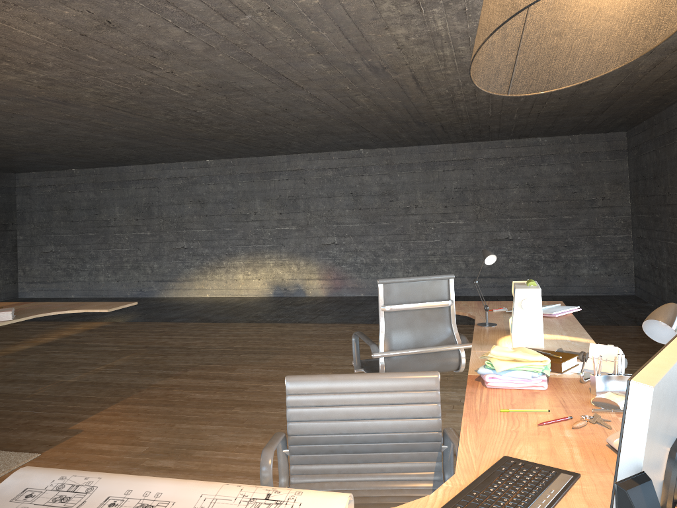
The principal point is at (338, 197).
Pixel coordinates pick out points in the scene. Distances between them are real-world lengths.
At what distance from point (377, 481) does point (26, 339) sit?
6.66m

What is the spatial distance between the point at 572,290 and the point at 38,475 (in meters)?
9.26

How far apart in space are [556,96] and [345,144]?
4.05 m

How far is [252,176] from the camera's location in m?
10.9

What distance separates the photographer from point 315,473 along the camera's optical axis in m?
1.84

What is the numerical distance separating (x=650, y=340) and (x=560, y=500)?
5.29 metres

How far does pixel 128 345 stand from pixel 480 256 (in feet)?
19.1

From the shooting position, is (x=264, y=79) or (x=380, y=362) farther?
(x=264, y=79)

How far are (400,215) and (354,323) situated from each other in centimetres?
289

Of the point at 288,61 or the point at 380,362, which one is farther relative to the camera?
the point at 288,61

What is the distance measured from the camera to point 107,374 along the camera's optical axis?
5.30 m

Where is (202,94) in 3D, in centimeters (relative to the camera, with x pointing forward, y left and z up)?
(536, 125, 94)

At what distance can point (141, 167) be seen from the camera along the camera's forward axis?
1149 cm

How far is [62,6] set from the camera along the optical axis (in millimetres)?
3071

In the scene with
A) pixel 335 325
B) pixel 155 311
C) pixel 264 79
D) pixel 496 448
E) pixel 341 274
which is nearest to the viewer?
pixel 496 448

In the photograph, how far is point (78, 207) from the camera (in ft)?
38.8

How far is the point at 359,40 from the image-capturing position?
3.88 meters

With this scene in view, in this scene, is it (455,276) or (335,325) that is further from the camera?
(455,276)

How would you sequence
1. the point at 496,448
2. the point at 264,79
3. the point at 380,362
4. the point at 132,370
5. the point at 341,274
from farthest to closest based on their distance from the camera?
the point at 341,274
the point at 132,370
the point at 264,79
the point at 380,362
the point at 496,448

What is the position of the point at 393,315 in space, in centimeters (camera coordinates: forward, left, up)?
(311, -29, -63)

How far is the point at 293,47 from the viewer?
3976 millimetres

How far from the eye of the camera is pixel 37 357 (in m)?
6.12

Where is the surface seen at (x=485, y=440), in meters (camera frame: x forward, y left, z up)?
(1.57, -0.40, -0.65)
